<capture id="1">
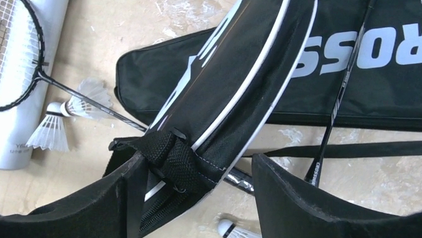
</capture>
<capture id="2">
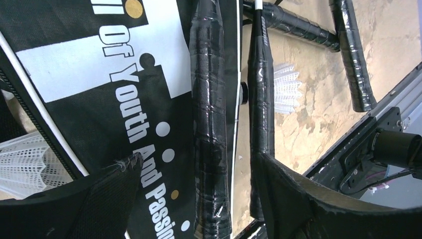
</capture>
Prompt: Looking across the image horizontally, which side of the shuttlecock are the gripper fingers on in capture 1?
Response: right

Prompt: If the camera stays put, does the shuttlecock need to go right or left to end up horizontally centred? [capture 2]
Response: left

